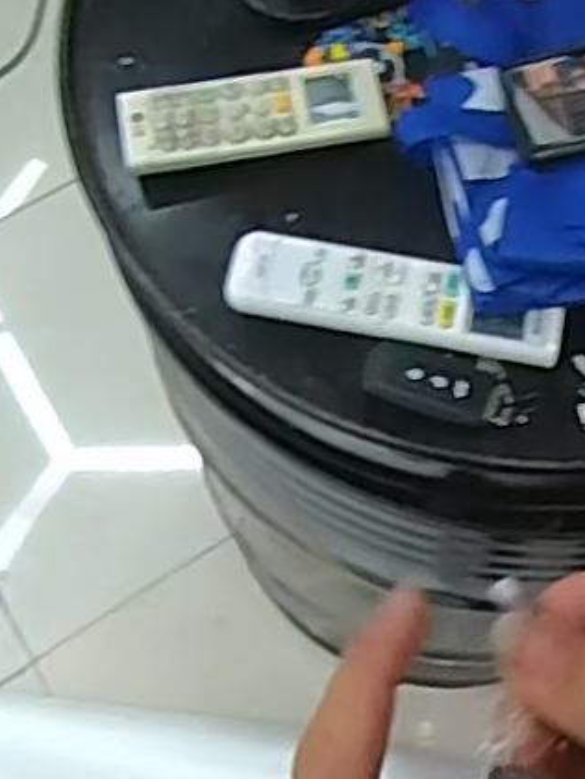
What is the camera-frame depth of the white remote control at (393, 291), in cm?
58.9
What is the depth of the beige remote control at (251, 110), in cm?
63.2
